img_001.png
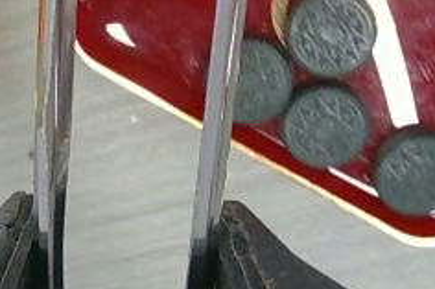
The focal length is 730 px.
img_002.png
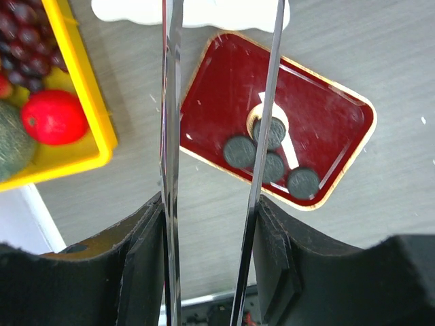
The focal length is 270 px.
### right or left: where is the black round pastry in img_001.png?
right

